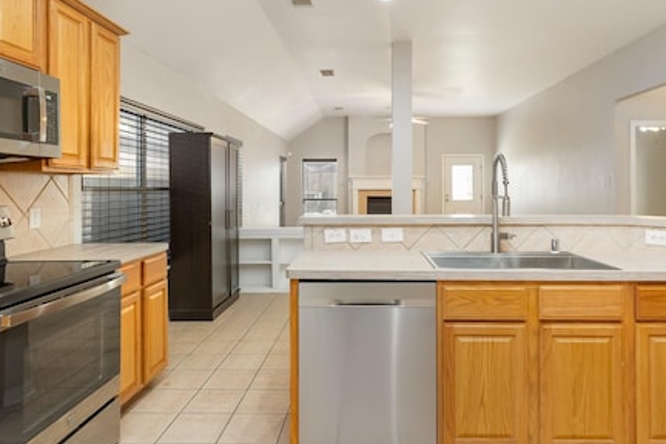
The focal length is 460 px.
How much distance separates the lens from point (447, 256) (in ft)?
8.20

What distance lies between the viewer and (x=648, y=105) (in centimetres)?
476

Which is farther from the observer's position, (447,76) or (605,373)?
(447,76)

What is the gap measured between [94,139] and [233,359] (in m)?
1.82

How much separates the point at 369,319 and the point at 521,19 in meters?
3.13

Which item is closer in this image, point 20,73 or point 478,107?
point 20,73

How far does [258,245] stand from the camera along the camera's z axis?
5719 mm

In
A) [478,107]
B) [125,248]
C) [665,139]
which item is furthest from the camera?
[478,107]

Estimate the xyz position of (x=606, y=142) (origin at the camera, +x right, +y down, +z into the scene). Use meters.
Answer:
(3.10, -0.90, 4.94)

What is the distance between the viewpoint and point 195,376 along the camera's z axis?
321 cm

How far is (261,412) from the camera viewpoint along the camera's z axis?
270 cm

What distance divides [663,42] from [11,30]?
4.88 metres

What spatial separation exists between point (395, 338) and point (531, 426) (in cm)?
72

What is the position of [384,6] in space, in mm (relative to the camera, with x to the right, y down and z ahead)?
(421, -1741, 3544)

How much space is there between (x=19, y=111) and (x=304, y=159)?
26.2 feet

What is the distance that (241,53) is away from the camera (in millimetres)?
4567

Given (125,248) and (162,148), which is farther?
(162,148)

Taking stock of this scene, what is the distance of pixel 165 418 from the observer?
2.66 m

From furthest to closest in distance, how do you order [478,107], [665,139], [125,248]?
1. [478,107]
2. [665,139]
3. [125,248]

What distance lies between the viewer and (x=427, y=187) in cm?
969

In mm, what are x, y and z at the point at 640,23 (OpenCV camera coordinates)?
(2784, -1792, 3844)

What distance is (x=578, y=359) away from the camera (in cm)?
202

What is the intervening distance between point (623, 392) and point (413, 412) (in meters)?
0.93
